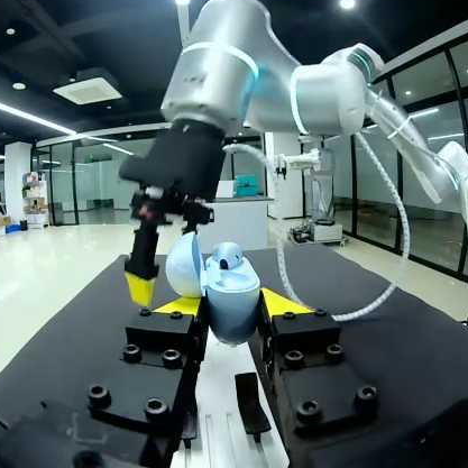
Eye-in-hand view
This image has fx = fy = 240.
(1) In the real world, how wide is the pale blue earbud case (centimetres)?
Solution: 2.5
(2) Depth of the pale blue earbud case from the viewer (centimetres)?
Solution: 9.8
